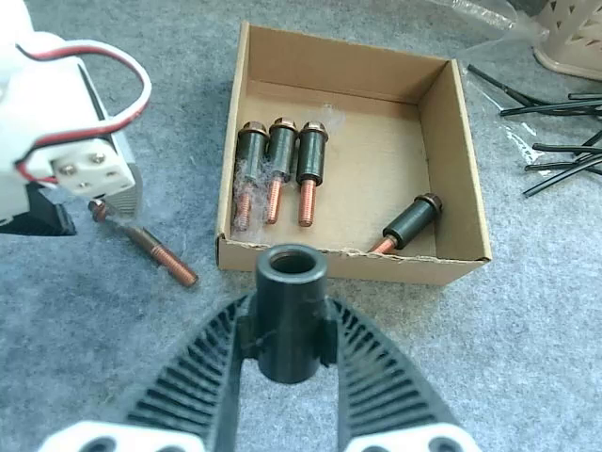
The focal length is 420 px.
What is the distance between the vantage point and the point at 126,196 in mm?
192

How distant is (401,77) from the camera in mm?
316

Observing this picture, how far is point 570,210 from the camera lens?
334 mm

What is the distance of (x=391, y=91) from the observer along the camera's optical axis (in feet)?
1.078

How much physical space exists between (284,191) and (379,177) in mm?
72

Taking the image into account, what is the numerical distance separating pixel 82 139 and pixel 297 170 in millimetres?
160

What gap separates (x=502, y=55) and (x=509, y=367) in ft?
0.935

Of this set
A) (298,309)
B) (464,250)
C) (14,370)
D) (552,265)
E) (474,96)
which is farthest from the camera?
(474,96)

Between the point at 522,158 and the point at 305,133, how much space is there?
0.185 m

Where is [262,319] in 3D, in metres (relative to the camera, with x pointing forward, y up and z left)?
(0.114, -0.025, 0.013)

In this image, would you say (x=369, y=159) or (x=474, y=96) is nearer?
(x=369, y=159)

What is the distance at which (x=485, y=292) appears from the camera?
0.288m

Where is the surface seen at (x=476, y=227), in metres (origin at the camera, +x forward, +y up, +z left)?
(0.252, -0.001, -0.097)

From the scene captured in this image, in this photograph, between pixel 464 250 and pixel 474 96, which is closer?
pixel 464 250

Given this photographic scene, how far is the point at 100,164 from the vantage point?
0.460ft

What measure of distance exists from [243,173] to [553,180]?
0.243 m

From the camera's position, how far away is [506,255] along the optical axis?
11.96 inches

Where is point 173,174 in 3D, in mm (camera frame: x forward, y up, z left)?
(275, 33, 90)

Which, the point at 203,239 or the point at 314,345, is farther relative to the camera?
the point at 203,239

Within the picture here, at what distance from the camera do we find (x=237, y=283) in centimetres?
25.4

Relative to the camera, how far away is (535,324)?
28.6cm

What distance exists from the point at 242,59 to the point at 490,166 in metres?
0.207

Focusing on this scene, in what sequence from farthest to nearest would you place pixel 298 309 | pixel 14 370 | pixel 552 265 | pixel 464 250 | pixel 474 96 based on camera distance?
pixel 474 96
pixel 552 265
pixel 464 250
pixel 14 370
pixel 298 309
